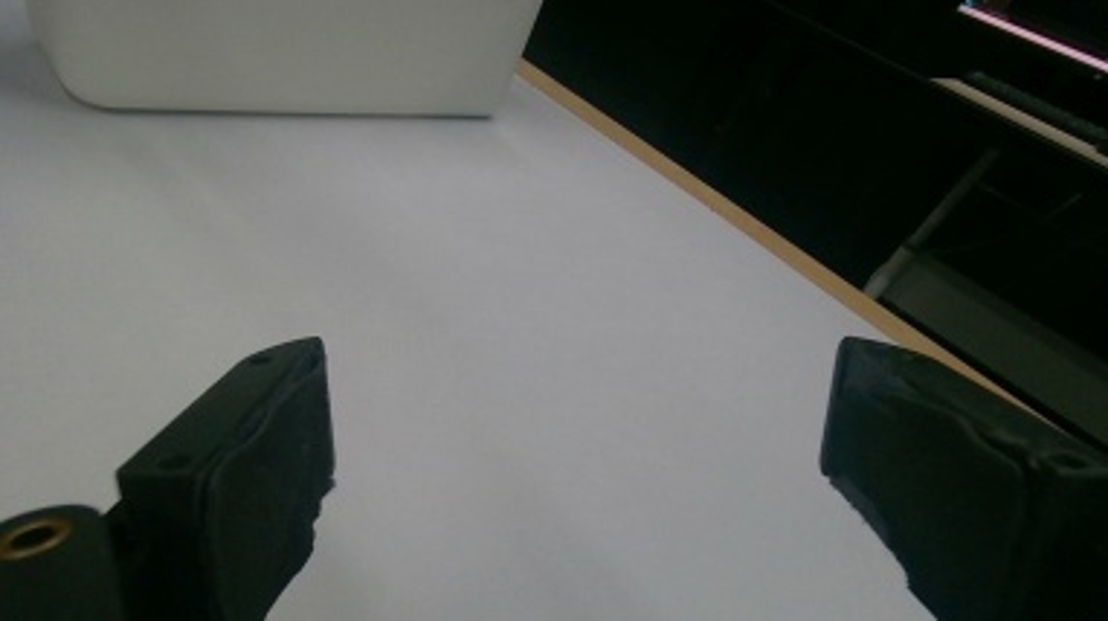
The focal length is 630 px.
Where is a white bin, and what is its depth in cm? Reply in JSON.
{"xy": [175, 47], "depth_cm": 29.5}
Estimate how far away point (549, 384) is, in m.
0.260
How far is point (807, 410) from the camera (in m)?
0.310
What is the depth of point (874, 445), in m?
0.085
